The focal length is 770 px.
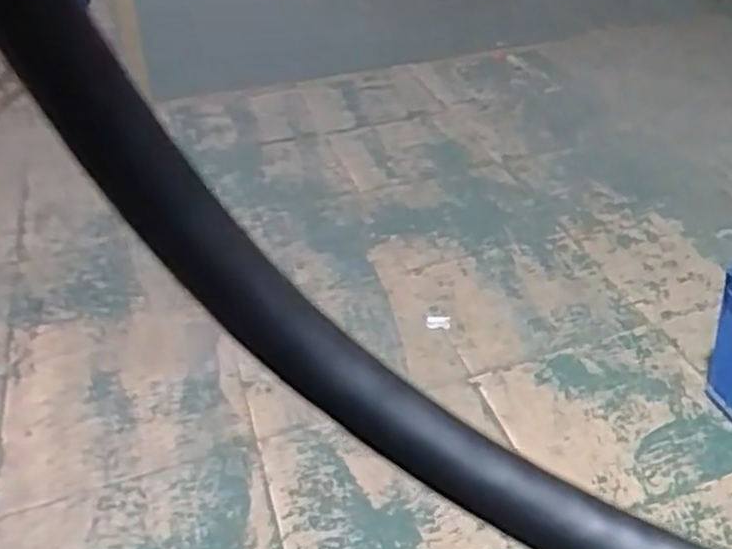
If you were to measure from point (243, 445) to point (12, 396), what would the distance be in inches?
24.35

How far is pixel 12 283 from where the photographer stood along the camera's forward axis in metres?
2.382

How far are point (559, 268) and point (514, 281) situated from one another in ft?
0.498

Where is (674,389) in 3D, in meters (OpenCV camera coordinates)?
(0.699, 0.260, 1.639)

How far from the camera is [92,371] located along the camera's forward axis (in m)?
1.988

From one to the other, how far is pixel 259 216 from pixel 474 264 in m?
0.739

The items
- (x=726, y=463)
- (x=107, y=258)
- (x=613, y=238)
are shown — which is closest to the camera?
(x=726, y=463)

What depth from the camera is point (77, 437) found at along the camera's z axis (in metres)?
1.848

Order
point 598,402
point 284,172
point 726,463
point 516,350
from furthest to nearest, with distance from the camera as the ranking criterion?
point 284,172
point 516,350
point 598,402
point 726,463

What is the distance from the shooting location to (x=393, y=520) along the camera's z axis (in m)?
1.477

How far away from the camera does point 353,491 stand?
1560mm

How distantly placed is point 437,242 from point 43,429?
1.087m

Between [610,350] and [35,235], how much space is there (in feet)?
5.741

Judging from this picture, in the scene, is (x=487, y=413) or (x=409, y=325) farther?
(x=409, y=325)

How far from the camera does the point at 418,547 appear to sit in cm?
141.6

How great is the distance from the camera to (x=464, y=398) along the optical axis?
1755 millimetres

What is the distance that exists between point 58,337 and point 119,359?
0.226 m

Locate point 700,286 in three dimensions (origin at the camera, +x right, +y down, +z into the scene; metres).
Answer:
(0.901, 0.028, 1.948)

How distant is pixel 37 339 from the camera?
2145mm

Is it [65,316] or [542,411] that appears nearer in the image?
[542,411]

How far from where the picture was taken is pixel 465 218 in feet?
7.567

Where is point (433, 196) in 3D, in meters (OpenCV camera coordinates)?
(0.222, -0.244, 2.454)
